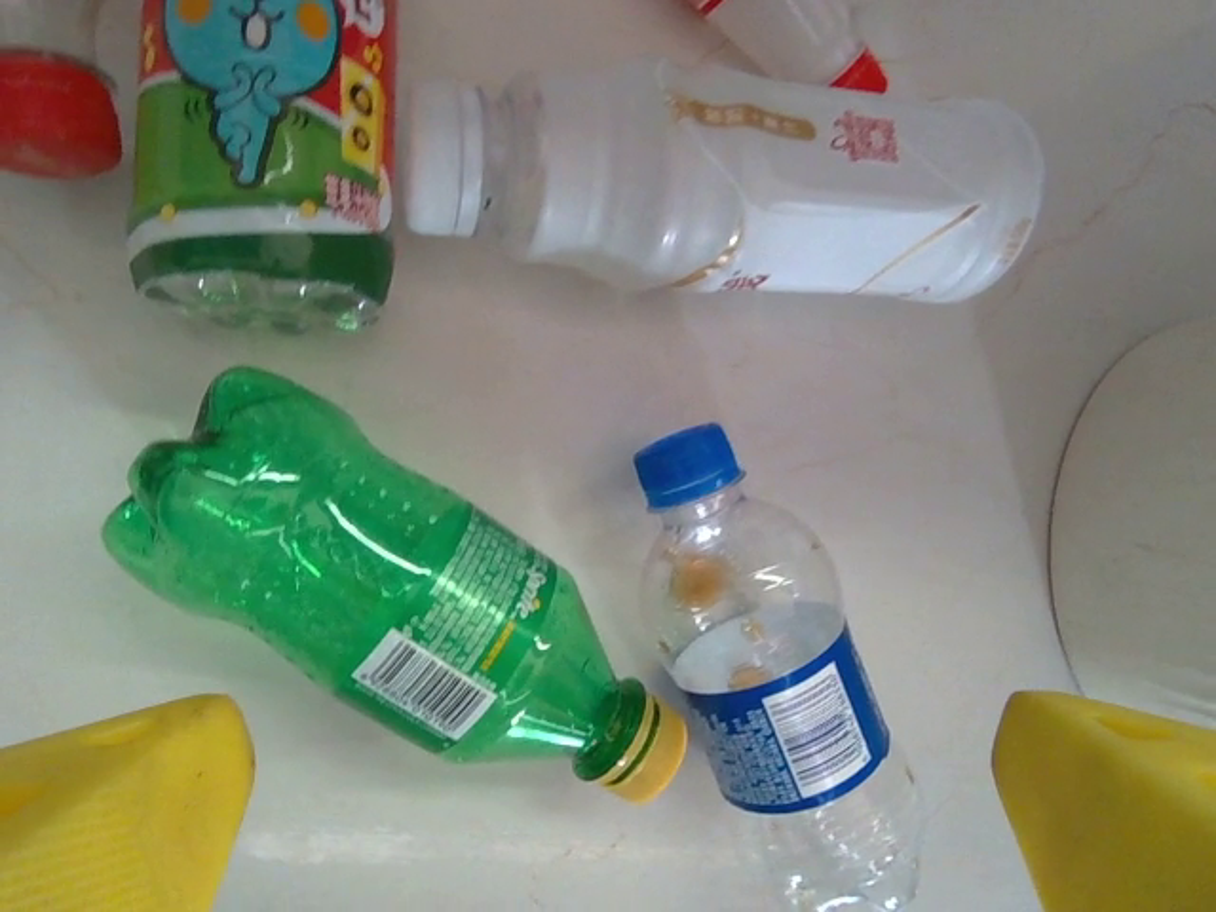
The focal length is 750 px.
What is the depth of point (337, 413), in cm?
18.6
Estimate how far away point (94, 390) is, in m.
0.21
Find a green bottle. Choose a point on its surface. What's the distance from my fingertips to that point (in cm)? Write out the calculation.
Where the fingertips would meet: pixel (621, 732), depth ≈ 9.4 cm
Green bottle: pixel (361, 589), depth ≈ 17.3 cm
Ahead = object depth - fingertip depth = 17.3 - 9.4 = 7.9 cm
Right of the fingertips ≈ -5.9 cm
Down from the fingertips ≈ -0.3 cm
Distance = sqrt(ahead^2 + right^2 + down^2) = sqrt(7.9^2 + (-5.9)^2 + (-0.3)^2) = 9.9 cm
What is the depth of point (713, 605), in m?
0.22
